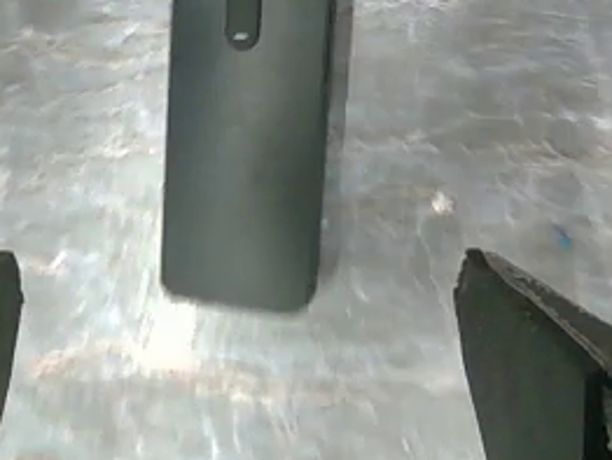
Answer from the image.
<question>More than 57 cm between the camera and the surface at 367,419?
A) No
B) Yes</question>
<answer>A</answer>
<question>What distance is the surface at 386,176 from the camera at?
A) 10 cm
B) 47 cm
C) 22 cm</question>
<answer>C</answer>
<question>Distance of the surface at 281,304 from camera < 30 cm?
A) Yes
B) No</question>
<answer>A</answer>
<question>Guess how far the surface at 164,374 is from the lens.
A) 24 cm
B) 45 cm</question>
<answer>A</answer>
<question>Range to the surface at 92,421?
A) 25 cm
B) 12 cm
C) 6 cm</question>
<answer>A</answer>
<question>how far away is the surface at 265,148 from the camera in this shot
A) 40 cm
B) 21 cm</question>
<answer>B</answer>
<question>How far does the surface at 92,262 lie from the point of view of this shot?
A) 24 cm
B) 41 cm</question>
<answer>A</answer>
